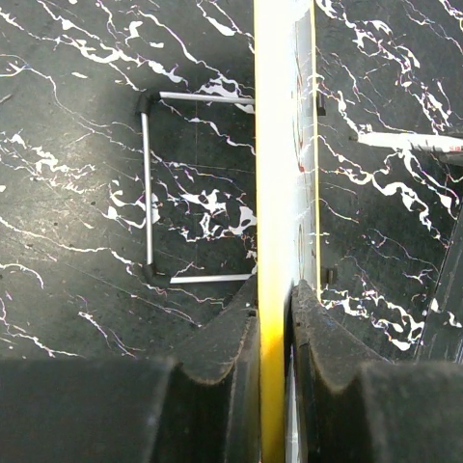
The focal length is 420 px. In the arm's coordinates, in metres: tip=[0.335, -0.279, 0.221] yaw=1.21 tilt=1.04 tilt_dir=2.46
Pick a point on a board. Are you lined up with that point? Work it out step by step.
Board: pixel (284, 18)
Where the gripper would land if lowered vertically: (156, 275)
Offset right in the image: about -0.020 m (measured parallel to the ground, though from here the point appears right of the landing spot)
Offset up in the image: about 0.070 m
Image right, in the arm's axes = (cos(yaw), sin(yaw)) = (cos(1.21), sin(1.21)) = (0.353, 0.936)
Image up, in the arm's axes = (-sin(yaw), cos(yaw)) = (-0.936, 0.353)
Move = offset right * image right + offset up * image up = -0.020 * (0.353, 0.936) + 0.070 * (-0.936, 0.353) = (-0.073, 0.006) m
Goal = tip + move = (0.335, -0.279) + (-0.073, 0.006) = (0.262, -0.273) m
Length of the move = sqrt((-0.073)^2 + 0.006^2) = 0.073 m
Lined up (within 0.02 m)? 0.073 >= 0.02, so no
